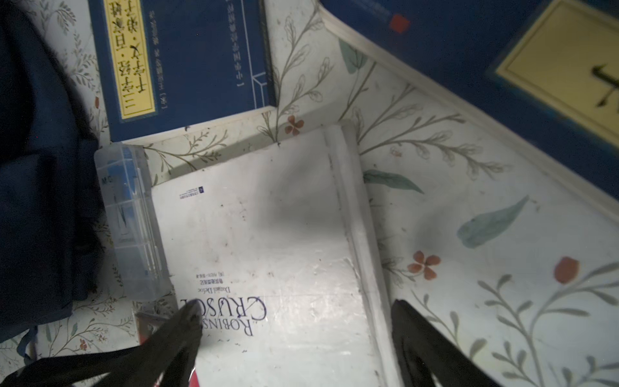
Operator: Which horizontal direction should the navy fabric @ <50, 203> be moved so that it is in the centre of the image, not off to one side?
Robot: right
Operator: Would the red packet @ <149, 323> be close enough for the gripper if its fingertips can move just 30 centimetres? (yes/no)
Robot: yes
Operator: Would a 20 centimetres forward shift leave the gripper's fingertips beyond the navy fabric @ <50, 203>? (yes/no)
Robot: yes
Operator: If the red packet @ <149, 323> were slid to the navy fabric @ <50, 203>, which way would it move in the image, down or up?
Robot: up
